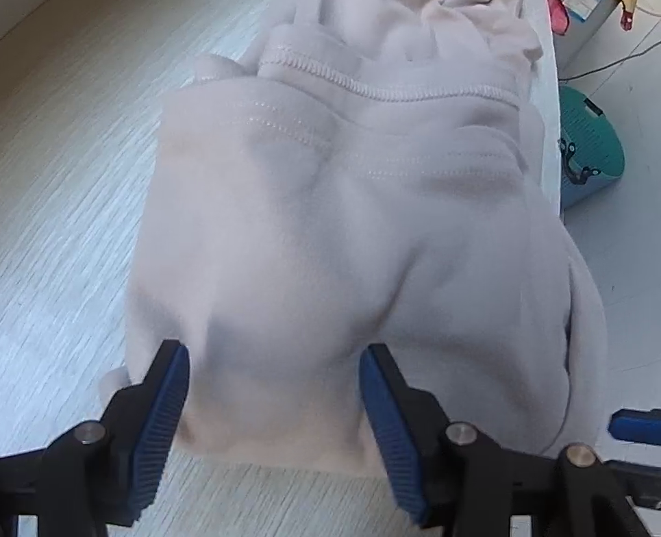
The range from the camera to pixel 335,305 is 13.6 cm.
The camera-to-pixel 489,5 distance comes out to 31.0 cm.
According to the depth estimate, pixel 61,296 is 15.8 cm from the camera.
